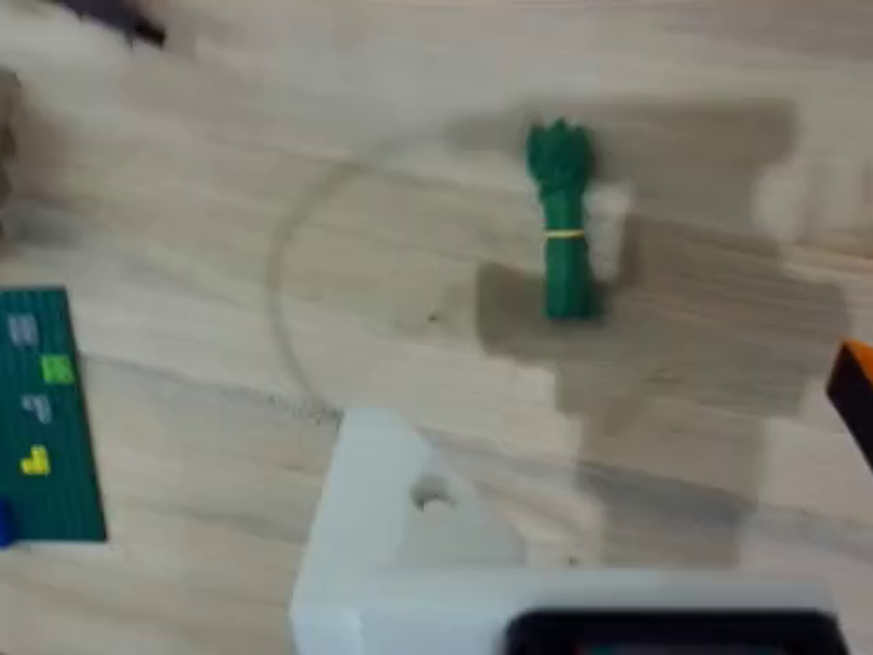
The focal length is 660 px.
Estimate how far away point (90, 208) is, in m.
0.378
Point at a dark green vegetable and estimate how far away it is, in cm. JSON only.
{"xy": [562, 219], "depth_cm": 32.7}
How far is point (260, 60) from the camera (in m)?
0.353
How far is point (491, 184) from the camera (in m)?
0.350
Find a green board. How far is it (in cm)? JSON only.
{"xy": [17, 437], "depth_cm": 40.8}
